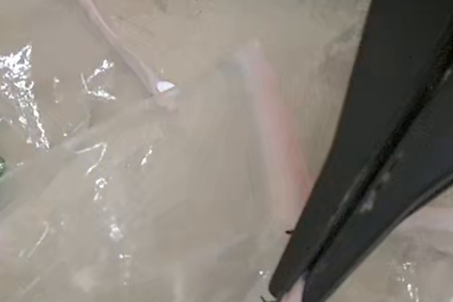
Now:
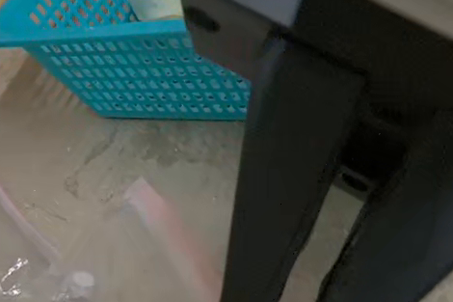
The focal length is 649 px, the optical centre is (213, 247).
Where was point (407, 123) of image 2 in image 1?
moved
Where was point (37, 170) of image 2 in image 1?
out of view
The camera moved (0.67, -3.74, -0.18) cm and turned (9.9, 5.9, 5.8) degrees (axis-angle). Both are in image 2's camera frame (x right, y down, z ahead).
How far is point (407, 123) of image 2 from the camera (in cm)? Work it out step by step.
In image 1: it moved, so can't triangulate
Depth by eye ≈ 12.1 cm
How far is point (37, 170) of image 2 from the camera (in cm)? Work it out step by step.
In image 1: out of view, so can't triangulate
Depth by eye ≈ 54.7 cm
